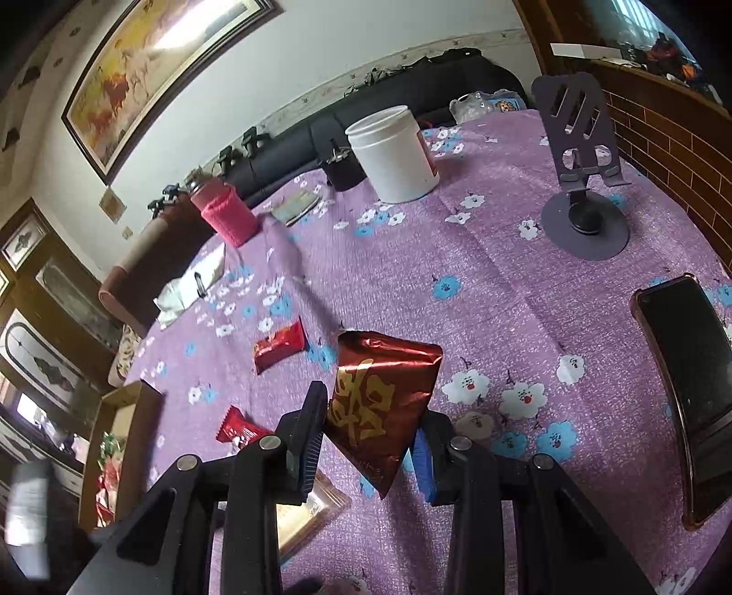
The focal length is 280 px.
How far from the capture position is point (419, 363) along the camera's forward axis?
0.284ft

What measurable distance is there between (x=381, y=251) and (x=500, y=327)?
0.144m

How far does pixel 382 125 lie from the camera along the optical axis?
248mm

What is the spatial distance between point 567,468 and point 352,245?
281 millimetres

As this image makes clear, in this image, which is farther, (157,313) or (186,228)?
(186,228)

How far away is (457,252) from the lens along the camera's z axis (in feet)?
0.733

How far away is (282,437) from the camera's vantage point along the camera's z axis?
7.8 cm

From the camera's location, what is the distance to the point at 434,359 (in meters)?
0.087

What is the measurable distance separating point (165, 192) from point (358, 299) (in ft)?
6.353

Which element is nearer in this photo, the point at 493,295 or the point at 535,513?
the point at 535,513

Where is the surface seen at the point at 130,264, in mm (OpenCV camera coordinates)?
(-1189, -265, 1068)

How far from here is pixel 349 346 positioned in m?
0.094

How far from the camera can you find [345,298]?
0.254 meters

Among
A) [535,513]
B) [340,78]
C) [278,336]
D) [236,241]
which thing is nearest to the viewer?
[535,513]

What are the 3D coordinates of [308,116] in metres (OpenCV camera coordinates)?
(-0.293, -1.103, 1.246)

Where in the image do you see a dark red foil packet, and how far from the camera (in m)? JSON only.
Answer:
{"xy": [379, 403], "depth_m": 0.089}

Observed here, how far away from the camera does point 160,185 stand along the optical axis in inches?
59.54

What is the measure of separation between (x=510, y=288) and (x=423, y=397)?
134mm
